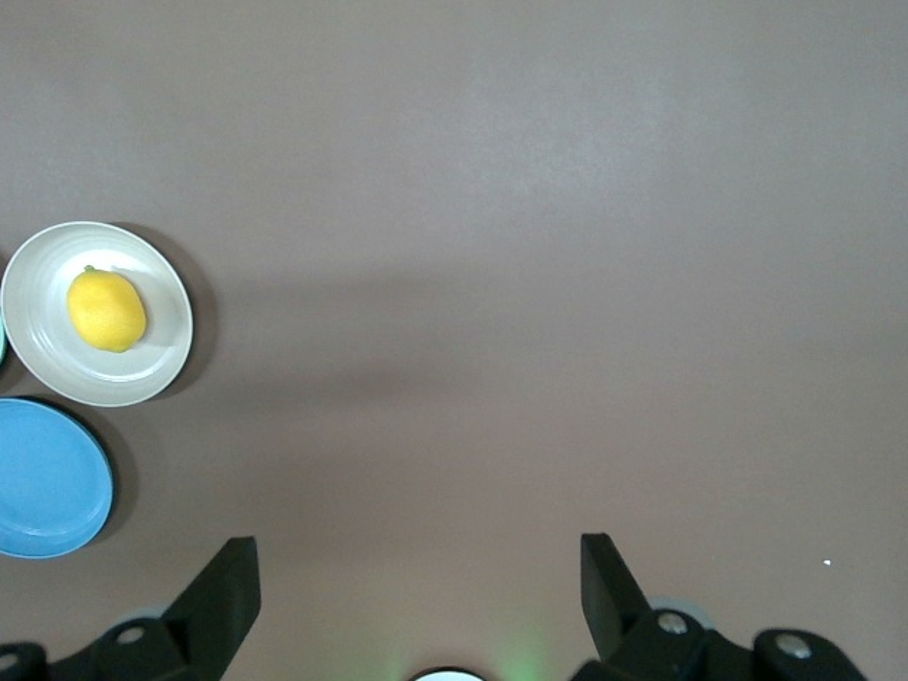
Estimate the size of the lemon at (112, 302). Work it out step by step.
Physical span ≈ 6.7 cm
Endpoints: (80, 335), (131, 284)
Span in pixels = √((131 - 80)² + (335 - 284)²) = 72 px
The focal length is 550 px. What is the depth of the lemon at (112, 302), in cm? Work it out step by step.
Depth = focal length × physical span / span in pixels = 550 × 6.7 / 72 = 51.2 cm
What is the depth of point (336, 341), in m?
0.59
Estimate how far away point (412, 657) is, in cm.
68.3
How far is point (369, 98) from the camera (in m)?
0.54
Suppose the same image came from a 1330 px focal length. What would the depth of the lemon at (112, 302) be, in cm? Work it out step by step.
Depth = focal length × physical span / span in pixels = 1330 × 6.7 / 72 = 123.8 cm
